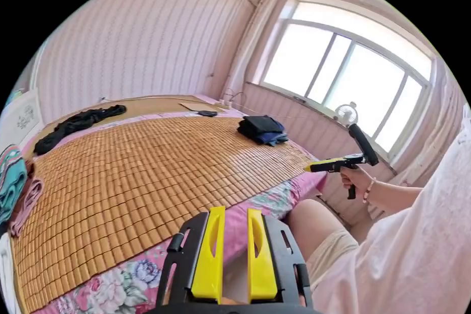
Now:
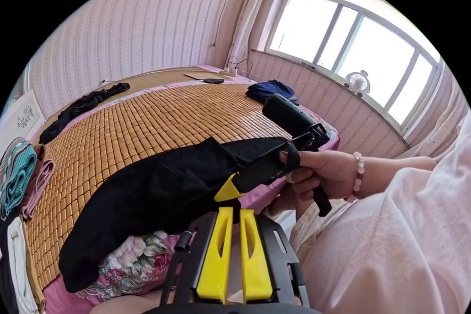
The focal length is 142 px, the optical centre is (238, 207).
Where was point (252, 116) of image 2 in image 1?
[241, 154]
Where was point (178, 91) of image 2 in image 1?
[171, 123]
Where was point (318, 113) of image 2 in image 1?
[306, 147]
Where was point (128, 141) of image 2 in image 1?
[115, 175]
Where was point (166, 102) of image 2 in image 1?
[158, 134]
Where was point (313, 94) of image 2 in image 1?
[302, 129]
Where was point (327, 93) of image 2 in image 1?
[316, 127]
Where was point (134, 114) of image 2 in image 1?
[126, 143]
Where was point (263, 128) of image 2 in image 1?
[251, 168]
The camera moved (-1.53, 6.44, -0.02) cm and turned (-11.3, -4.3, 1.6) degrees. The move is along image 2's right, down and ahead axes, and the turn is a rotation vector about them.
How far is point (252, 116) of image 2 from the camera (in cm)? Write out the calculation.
Match in image 1: (241, 154)
Lens distortion: too large to triangulate
Estimated depth ≈ 68.9 cm
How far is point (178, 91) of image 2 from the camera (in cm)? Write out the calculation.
Match in image 1: (171, 123)
Lens distortion: too large to triangulate
Estimated depth ≈ 73.5 cm
